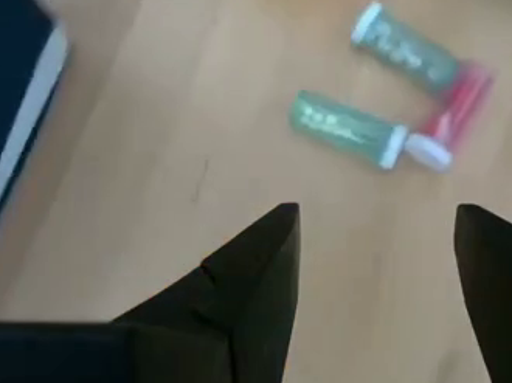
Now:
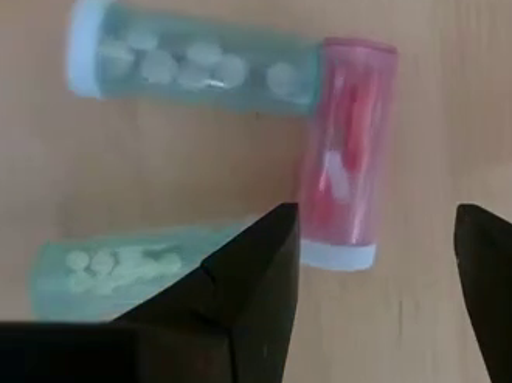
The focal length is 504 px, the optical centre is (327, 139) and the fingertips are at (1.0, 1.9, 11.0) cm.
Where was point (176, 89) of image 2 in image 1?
[389, 56]
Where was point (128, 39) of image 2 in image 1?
[380, 26]
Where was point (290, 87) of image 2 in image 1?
[437, 77]
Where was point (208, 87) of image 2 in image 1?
[403, 61]
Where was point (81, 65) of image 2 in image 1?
[357, 27]
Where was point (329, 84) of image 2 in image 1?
[457, 81]
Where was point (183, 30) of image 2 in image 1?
[404, 32]
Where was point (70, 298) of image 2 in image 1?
[298, 124]
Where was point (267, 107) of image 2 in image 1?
[422, 85]
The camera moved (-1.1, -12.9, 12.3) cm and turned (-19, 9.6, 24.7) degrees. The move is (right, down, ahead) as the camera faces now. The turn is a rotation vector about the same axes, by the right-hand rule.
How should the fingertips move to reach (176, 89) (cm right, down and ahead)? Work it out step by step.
Match in image 1: (389, 56)
Lens distortion: small
Corrected for the turn = (389, 56) rotated by (19, -9.6, -24.7) degrees = (224, -130)
Disparity in y = -130 − 89 = -219 px
Pixels from centre = -130 − 139 = -269 px
Depth = (focal length × move down − pixels from centre × move ahead) / disparity = (504 × (-12.9) − (-269) × 12.3) / (-219) = (-6501.6 − (-3308.7)) / (-219) = -3192.9 / (-219) = 14.6 cm
Right of the camera = (x − centre x) × depth / focal length = (176 − 327) × 14.6 / 504 = -4.4 cm
Down from the camera = (y − centre y) × depth / focal length = (89 − 139) × 14.6 / 504 = -1.4 cm
Offset = (right, down, depth) − fingertips = (-4.4, -1.4, 14.6) − (1.0, 1.9, 11.0) = (-5.4, -3.3, 3.6) cm
Would closing now pinch that exact spot? no
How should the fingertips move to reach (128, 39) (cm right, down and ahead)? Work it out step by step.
Match in image 1: (380, 26)
Lens distortion: small
Corrected for the turn = (380, 26) rotated by (19, -9.6, -24.7) degrees = (199, -162)
Disparity in y = -162 − 39 = -201 px
Pixels from centre = -162 − 139 = -301 px
Depth = (focal length × move down − pixels from centre × move ahead) / disparity = (504 × (-12.9) − (-301) × 12.3) / (-201) = (-6501.6 − (-3702.3)) / (-201) = -2799.3 / (-201) = 13.9 cm
Right of the camera = (x − centre x) × depth / focal length = (128 − 327) × 13.9 / 504 = -5.5 cm
Down from the camera = (y − centre y) × depth / focal length = (39 − 139) × 13.9 / 504 = -2.8 cm
Offset = (right, down, depth) − fingertips = (-5.5, -2.8, 13.9) − (1.0, 1.9, 11.0) = (-6.5, -4.7, 2.9) cm
Would closing now pinch that exact spot? no
